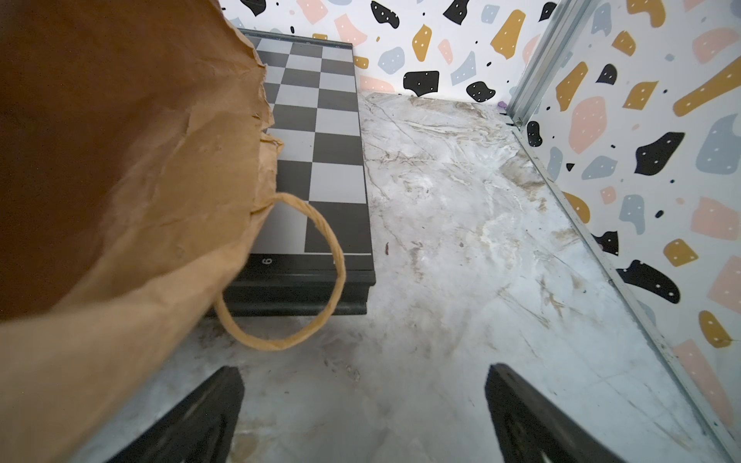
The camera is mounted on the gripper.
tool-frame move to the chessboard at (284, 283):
1.8 inches to the left / 0.0 inches up / 2.0 inches forward
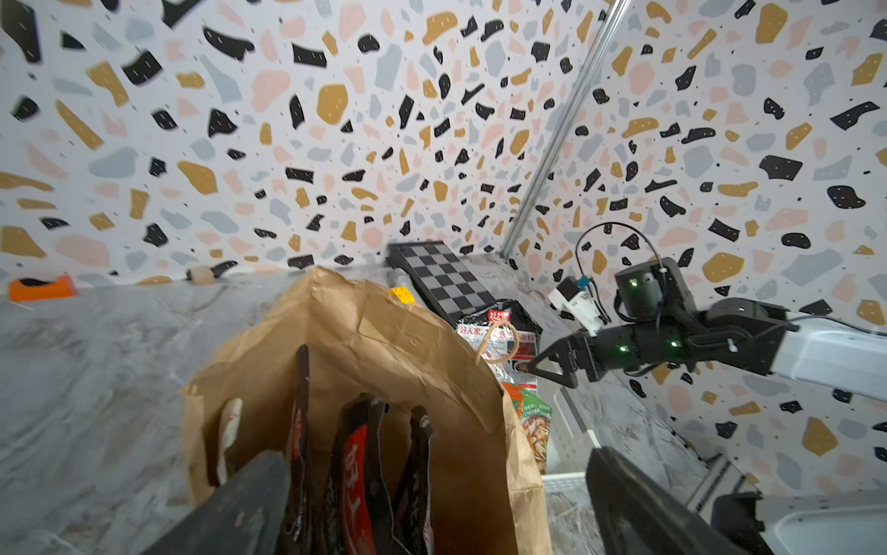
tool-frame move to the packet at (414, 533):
0.6 inches to the left / 5.3 inches down / 2.0 inches forward
